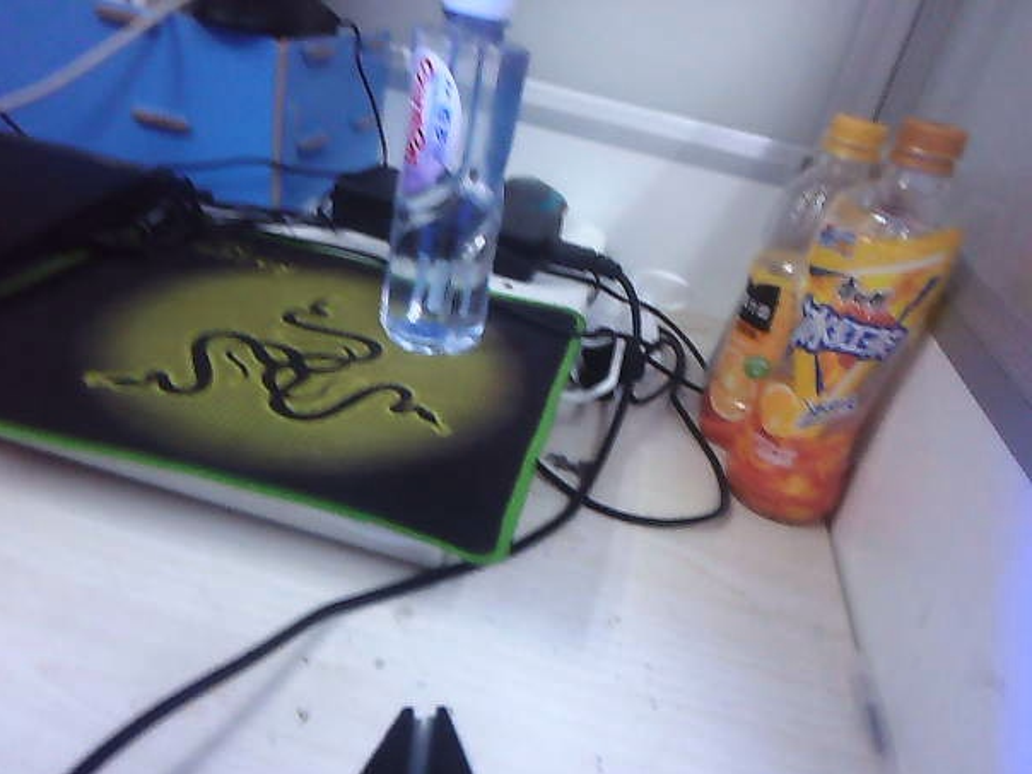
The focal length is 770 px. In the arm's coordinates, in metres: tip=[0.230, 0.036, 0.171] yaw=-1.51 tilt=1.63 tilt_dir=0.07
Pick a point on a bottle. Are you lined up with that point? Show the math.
Bottle: pixel (469, 76)
Spot straight below the gripper: below the picture
Error right in the picture ≈ -0.017 m
Error up in the picture ≈ 0.311 m
Picture right, in the arm's axes = (cos(yaw), sin(yaw)) = (cos(-1.51), sin(-1.51)) = (0.061, -0.998)
Picture up, in the arm's axes = (-sin(yaw), cos(yaw)) = (0.998, 0.061)
Move = error right × picture right + error up × picture up = -0.017 × (0.061, -0.998) + 0.311 × (0.998, 0.061) = (0.309, 0.036) m
Goal = tip + move = (0.230, 0.036) + (0.309, 0.036) = (0.539, 0.072) m
Length of the move = √(0.309² + 0.036²) = 0.311 m
Lined up (within 0.02 m)? 0.311 ≥ 0.02, so no
